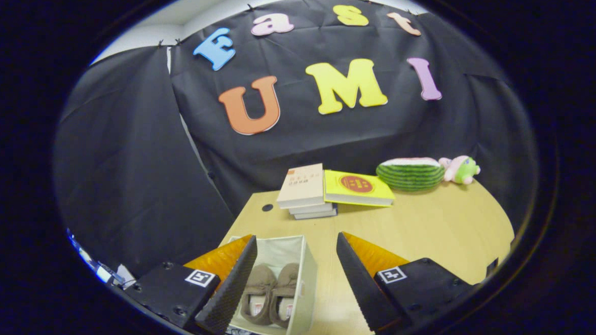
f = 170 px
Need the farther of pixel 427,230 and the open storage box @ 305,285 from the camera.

pixel 427,230

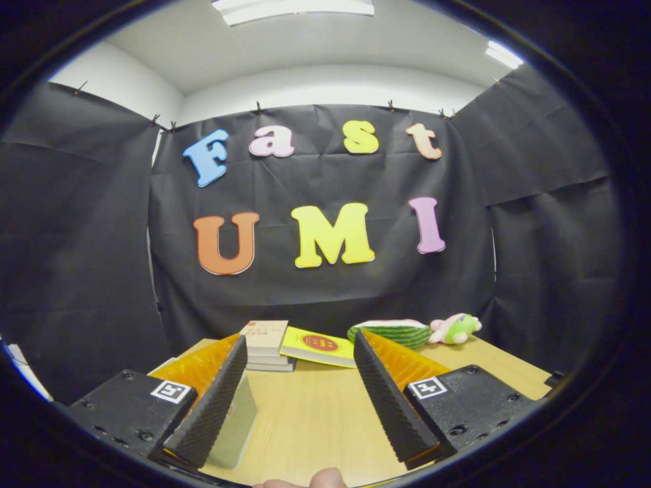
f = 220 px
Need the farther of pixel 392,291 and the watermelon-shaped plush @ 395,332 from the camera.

pixel 392,291

